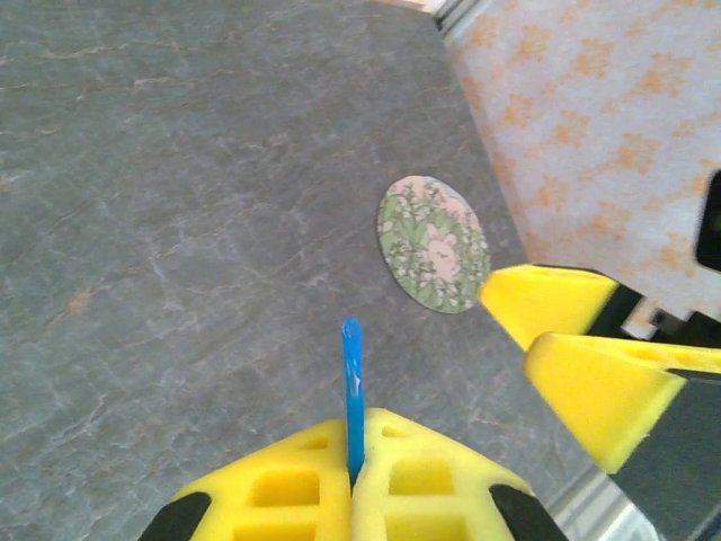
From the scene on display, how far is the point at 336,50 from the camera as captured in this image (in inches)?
21.88

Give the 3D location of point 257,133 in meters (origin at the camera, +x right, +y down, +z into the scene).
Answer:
(-0.101, -0.142, 0.456)

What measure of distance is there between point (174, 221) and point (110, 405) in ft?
0.51

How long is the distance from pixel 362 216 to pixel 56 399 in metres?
0.33

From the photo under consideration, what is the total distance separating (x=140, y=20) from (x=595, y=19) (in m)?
0.56

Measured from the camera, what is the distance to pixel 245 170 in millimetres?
437

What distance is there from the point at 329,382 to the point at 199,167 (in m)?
0.24

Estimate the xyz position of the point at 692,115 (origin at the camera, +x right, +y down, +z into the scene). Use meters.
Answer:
(0.401, -0.186, 0.522)

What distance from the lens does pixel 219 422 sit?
1.173 ft

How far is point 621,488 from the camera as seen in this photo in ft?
0.41

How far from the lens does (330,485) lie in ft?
0.22

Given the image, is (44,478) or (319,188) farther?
(319,188)

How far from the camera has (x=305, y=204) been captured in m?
0.46

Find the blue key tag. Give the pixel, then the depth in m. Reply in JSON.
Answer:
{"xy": [353, 378], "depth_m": 0.066}

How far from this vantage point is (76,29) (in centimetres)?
38.6

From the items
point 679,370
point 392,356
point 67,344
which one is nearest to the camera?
point 679,370

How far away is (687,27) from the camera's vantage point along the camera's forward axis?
51.0 centimetres

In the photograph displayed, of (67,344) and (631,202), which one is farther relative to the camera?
(631,202)
